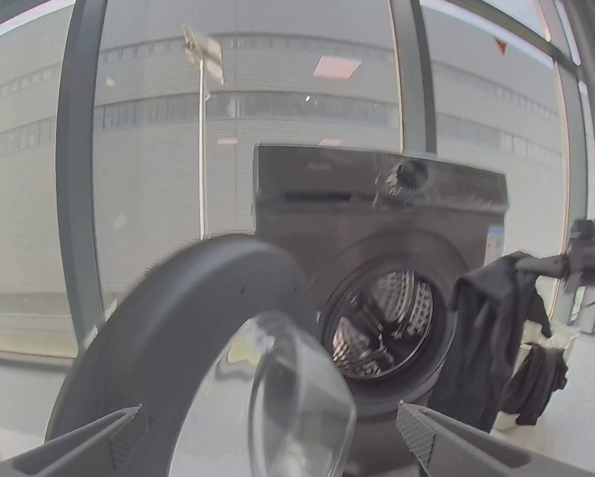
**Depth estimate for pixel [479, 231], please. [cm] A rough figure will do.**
55 cm

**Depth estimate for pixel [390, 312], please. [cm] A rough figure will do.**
87 cm

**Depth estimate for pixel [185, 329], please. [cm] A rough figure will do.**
17 cm

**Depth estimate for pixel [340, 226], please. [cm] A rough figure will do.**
49 cm

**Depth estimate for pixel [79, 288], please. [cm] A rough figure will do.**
88 cm

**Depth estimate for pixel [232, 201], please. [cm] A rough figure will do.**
111 cm

